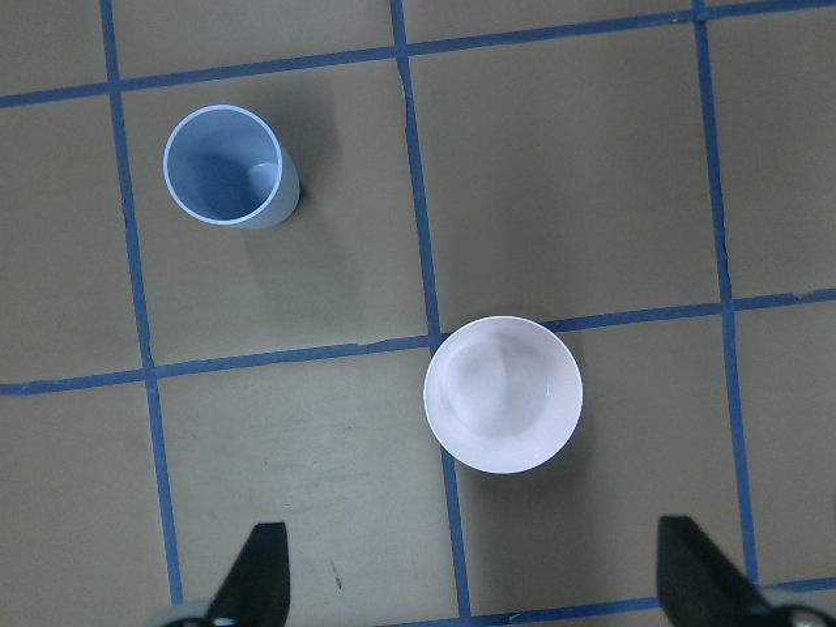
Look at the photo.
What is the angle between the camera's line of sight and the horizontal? about 88°
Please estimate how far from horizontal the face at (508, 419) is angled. about 2°
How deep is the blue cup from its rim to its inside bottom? about 103 millimetres
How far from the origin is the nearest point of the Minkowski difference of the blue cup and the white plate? about 158 millimetres
